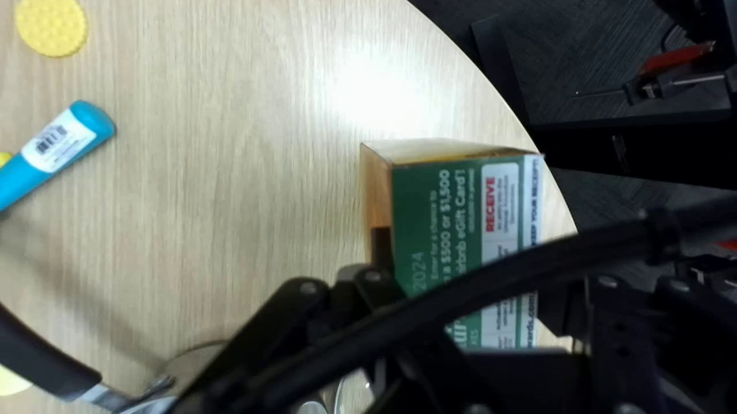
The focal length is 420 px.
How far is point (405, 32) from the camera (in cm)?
32.6
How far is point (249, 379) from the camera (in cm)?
8.5
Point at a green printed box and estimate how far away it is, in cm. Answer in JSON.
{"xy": [454, 190], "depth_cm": 14.0}
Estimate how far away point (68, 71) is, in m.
0.31
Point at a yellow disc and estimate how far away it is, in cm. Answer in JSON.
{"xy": [49, 19], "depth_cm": 30.2}
